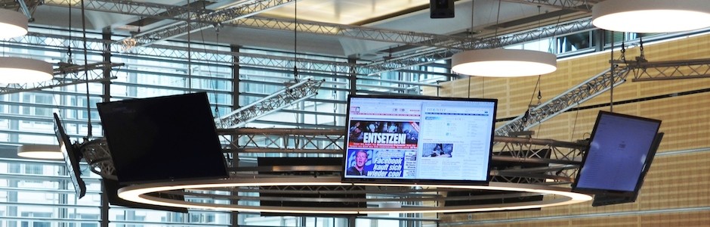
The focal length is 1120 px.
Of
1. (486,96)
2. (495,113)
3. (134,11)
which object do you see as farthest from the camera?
(486,96)

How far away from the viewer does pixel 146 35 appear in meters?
24.1

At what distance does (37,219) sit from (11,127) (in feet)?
7.05

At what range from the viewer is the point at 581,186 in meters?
11.8

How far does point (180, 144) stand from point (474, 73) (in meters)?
4.81

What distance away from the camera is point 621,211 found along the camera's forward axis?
24.7 meters

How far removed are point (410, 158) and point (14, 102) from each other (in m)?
16.4

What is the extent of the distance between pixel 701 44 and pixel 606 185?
11828 millimetres

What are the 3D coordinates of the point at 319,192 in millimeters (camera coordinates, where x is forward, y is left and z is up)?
(14492, 455, -1022)

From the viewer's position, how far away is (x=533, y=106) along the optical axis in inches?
973

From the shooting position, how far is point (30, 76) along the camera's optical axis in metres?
16.1

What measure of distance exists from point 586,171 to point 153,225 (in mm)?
16571

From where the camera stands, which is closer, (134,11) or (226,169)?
(226,169)

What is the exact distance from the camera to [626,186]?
12.4m

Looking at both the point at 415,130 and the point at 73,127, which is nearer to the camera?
the point at 415,130

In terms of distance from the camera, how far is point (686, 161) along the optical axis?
23.5m

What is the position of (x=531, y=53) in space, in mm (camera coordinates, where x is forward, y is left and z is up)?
(13906, -2191, 746)

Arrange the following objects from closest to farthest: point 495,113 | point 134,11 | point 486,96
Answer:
point 495,113
point 134,11
point 486,96

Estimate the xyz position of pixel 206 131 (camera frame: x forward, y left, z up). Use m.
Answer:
(10.70, 1.42, -0.17)

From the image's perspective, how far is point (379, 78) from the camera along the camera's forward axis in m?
29.5

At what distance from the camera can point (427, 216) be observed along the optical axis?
99.1 feet

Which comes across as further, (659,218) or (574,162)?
(659,218)

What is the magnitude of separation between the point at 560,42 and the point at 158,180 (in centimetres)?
1732
